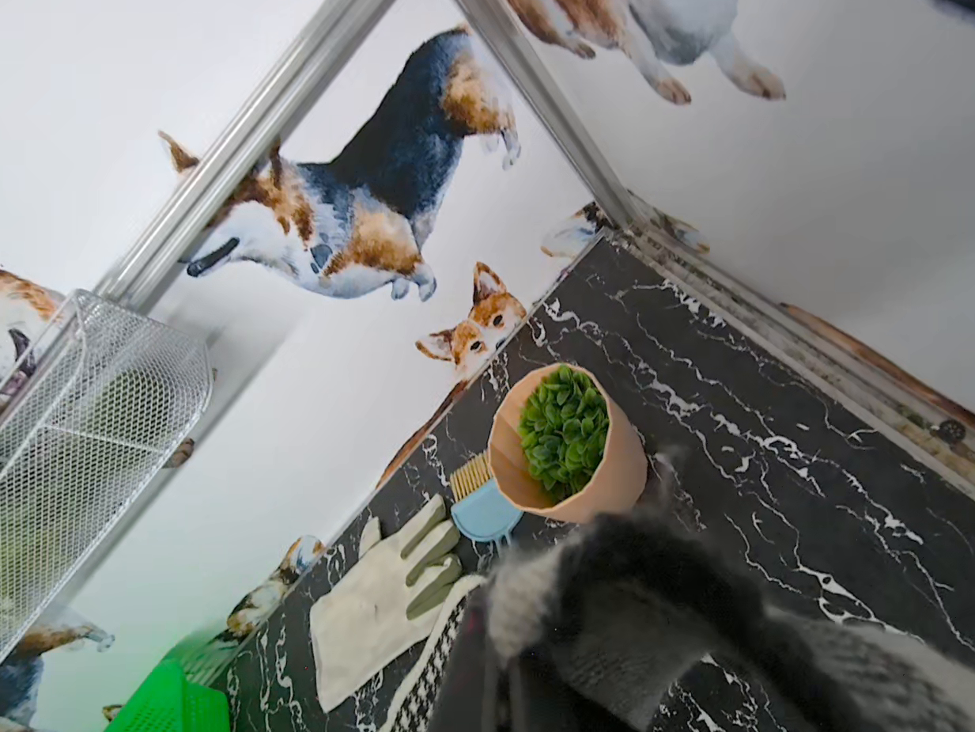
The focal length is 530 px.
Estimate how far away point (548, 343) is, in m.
0.72
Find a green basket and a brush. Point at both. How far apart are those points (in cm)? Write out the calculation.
Green basket: at (180, 714), depth ≈ 68.5 cm
Brush: at (486, 517), depth ≈ 64.7 cm
Offset across the image ≈ 47.0 cm
Depth offset = 68.5 − 64.7 = 3.8 cm
Straight-line distance = √(offset across the image² + depth offset²) = √(47.0² + 3.8²) = 47.2 cm
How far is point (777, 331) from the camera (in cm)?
54.5
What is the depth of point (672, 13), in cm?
33.6
